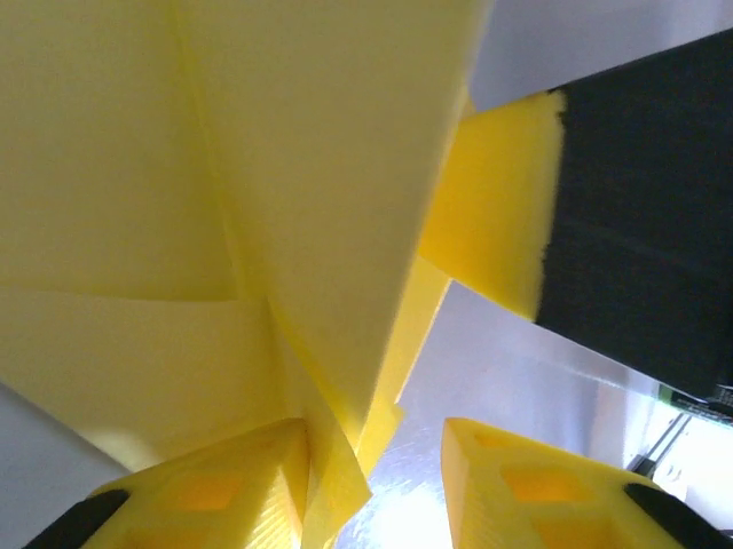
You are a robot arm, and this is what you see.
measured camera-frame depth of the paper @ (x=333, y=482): 0.09 meters
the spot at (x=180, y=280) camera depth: 0.09 meters
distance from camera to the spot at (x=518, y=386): 0.21 meters
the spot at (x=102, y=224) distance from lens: 0.08 meters
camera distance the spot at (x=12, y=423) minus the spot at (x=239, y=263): -0.02 meters
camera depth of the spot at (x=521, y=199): 0.07 meters
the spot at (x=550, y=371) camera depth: 0.23 meters
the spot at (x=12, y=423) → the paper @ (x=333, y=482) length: 0.06 meters
